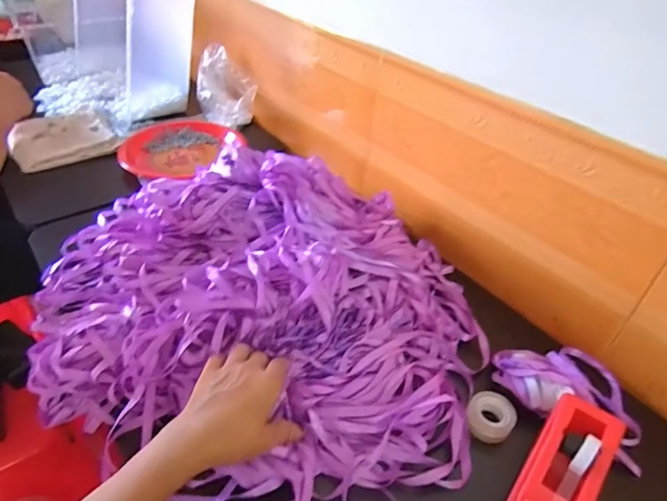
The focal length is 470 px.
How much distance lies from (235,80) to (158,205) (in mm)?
556

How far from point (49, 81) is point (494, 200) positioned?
1127 mm

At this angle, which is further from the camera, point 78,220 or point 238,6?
point 238,6

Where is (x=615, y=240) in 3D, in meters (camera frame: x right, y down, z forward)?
(0.317, -0.012, 0.528)

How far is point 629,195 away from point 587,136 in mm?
78

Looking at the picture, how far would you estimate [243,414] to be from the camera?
1.305 ft

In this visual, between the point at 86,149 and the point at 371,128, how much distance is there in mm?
573

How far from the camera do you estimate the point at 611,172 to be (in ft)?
1.654

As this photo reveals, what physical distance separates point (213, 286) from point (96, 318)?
13.5cm

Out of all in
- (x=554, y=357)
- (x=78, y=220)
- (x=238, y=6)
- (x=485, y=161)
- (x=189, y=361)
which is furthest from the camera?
(x=238, y=6)

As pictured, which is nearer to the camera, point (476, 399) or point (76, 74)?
point (476, 399)

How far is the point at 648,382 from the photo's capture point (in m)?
0.565

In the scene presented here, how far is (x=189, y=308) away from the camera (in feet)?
1.661

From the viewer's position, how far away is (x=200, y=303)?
0.512 metres

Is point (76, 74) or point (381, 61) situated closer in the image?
point (381, 61)

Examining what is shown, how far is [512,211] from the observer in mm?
632

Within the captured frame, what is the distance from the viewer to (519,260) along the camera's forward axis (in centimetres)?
65.3

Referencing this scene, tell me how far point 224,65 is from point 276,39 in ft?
0.634

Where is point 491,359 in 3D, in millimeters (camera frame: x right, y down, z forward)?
(190, 132, 568)

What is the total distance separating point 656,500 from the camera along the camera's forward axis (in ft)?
1.527

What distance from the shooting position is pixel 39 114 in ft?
3.560

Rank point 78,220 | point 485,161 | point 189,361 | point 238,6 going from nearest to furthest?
1. point 189,361
2. point 485,161
3. point 78,220
4. point 238,6

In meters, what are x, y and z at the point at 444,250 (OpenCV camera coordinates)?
(0.175, 0.001, 0.742)
